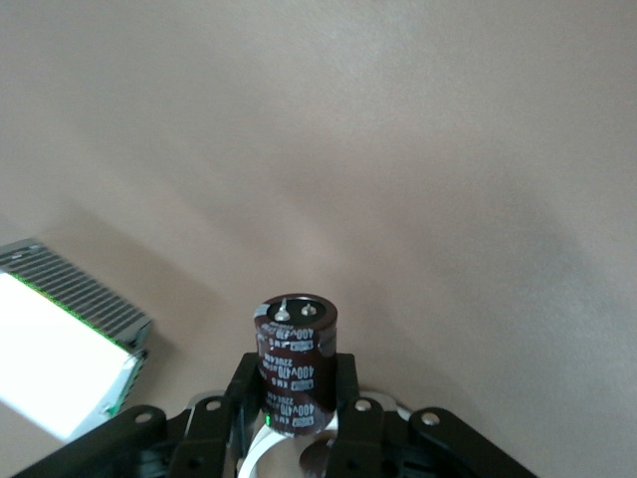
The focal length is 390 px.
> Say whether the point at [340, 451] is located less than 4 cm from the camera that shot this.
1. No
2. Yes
1.
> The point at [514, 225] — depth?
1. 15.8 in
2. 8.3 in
2.
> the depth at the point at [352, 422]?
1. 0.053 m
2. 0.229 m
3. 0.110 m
3.
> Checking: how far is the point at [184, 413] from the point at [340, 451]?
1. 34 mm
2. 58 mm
2.
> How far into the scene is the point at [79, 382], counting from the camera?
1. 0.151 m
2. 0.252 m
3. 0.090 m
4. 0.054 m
2.
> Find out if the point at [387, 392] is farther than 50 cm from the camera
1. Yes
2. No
2.
